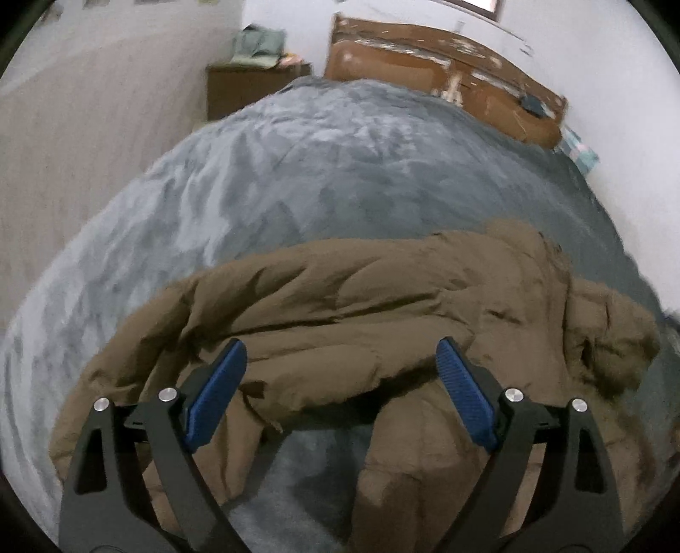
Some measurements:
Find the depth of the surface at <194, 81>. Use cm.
112cm.

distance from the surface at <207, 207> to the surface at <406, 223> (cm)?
31cm.

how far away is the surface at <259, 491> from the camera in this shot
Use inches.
6in.

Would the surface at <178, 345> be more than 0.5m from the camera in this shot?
No.

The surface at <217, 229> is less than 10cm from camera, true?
No.

